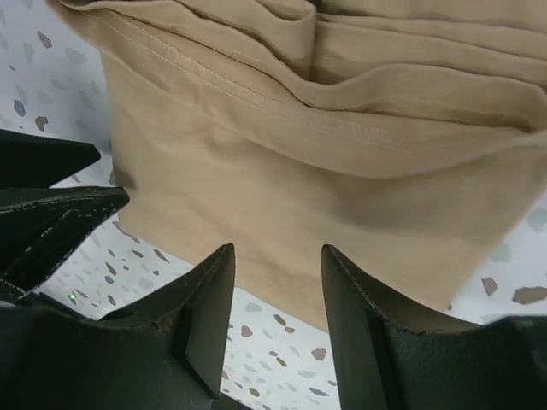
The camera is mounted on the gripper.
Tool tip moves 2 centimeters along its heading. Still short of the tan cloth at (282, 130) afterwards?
yes

